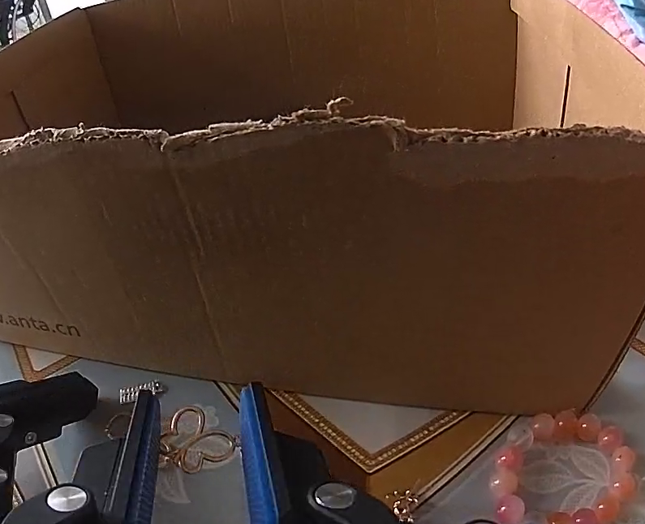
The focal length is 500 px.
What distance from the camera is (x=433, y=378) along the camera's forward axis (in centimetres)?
16.4

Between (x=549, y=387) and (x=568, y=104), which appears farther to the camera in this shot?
(x=568, y=104)

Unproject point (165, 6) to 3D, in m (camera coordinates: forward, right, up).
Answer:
(0.296, -0.097, 0.175)

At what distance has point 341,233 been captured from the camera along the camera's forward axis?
0.128m

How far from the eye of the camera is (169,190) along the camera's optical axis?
125 mm

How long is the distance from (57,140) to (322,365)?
111mm

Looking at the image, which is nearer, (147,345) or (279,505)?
(279,505)

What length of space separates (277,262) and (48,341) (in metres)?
0.127

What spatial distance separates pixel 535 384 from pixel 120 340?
0.511ft

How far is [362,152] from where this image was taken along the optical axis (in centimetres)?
11.1

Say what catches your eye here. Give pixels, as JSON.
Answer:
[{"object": "pink bead bracelet", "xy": [566, 480]}]

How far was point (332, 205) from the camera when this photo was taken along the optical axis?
122 millimetres

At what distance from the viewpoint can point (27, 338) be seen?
19.8 centimetres

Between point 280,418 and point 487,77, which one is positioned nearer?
point 280,418

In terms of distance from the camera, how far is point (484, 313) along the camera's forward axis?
140 mm

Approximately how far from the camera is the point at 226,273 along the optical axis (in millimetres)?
145

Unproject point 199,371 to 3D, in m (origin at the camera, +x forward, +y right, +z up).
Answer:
(0.185, -0.047, -0.042)

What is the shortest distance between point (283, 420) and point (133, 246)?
8.3cm
